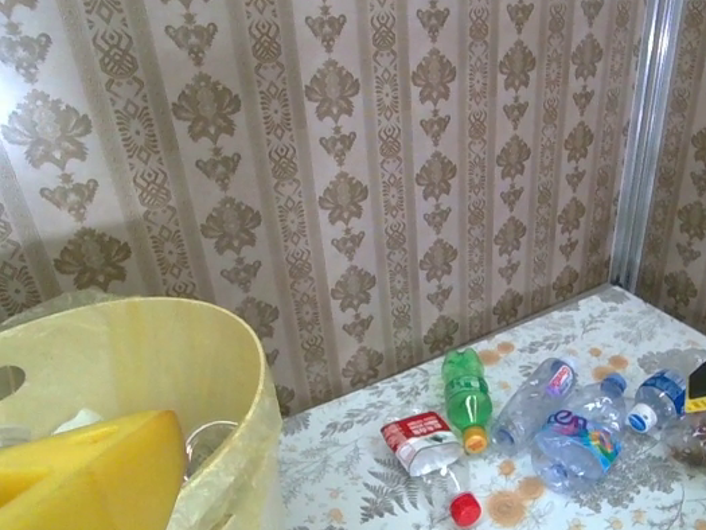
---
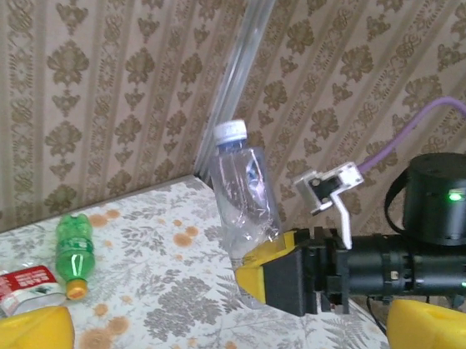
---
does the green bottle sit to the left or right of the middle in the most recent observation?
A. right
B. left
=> B
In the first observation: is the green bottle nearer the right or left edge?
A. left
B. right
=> B
